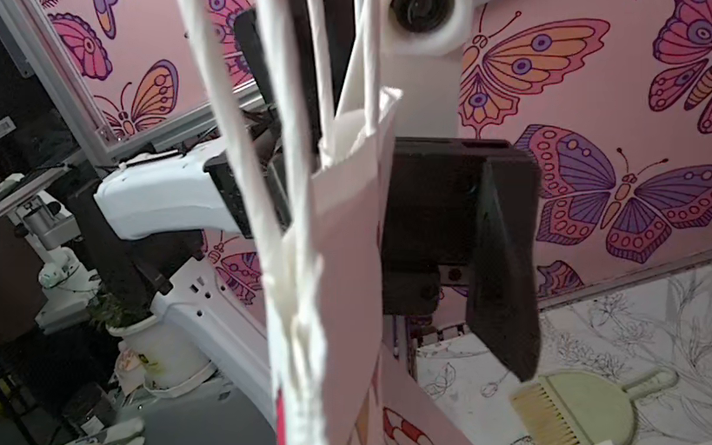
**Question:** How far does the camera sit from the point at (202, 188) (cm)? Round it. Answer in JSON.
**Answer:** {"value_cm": 46}

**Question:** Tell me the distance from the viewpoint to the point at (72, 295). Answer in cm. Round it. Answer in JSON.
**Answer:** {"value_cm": 135}

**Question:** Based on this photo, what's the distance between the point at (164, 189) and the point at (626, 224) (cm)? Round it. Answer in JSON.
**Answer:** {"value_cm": 63}

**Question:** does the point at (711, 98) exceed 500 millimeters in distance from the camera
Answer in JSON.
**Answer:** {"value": true}

